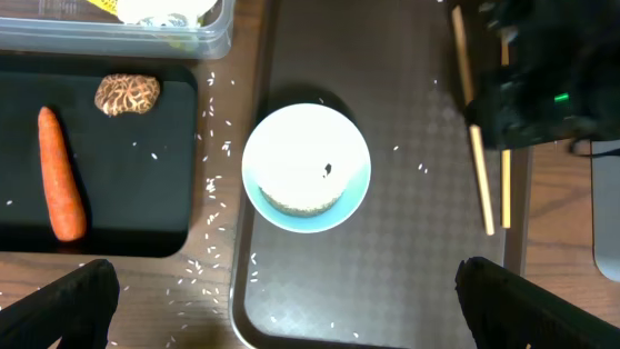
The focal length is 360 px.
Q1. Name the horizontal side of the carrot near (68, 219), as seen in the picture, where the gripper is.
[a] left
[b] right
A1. b

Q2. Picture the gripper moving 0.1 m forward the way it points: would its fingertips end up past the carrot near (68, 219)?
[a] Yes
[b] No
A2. b

